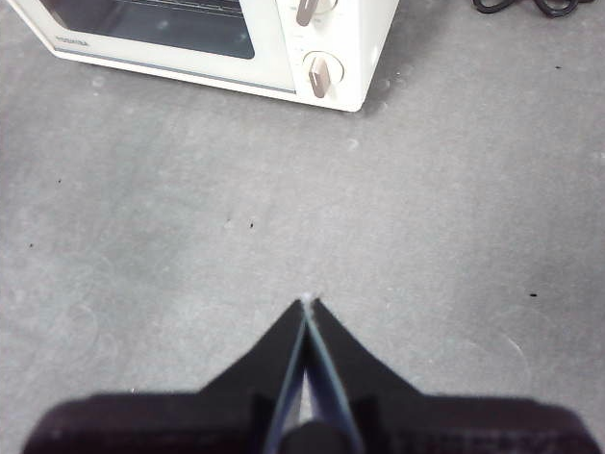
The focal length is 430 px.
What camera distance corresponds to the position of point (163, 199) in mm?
431

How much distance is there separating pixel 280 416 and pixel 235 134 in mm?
400

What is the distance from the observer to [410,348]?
344 millimetres

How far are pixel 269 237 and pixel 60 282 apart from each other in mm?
199

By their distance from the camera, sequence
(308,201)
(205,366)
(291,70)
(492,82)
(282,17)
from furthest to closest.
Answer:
(492,82) > (308,201) > (291,70) > (205,366) > (282,17)

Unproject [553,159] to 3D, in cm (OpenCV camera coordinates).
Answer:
(22.9, -6.2, 39.4)

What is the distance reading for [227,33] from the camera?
0.39 m

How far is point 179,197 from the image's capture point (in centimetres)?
42.9

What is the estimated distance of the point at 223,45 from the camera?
398 mm

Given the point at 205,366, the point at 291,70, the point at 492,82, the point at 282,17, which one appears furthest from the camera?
the point at 492,82

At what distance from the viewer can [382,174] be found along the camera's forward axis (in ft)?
1.35

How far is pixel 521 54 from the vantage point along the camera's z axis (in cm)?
44.9

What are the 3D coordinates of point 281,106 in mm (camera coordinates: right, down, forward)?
(-22, -128, 460)

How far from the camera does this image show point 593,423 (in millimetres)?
307

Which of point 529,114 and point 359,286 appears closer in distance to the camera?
point 359,286

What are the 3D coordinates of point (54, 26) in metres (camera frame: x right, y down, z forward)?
(-0.261, -0.212, 0.461)

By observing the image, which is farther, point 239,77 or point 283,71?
point 239,77

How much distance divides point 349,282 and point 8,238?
339mm

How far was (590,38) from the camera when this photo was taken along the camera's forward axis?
44.5 centimetres

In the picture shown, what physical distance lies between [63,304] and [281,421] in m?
0.38

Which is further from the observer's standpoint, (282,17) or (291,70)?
(291,70)

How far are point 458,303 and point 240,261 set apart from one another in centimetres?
19.0
